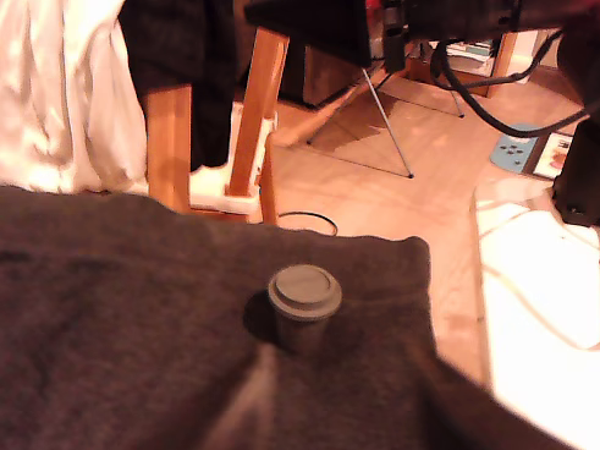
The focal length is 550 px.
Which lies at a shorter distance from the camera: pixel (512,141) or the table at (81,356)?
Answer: table at (81,356)
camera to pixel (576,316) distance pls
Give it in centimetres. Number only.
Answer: 30.0
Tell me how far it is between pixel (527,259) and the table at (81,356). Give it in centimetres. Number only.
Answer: 26.2
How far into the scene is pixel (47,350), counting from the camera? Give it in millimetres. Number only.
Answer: 274
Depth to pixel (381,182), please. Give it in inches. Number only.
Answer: 74.2
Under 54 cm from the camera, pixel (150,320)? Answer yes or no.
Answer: yes
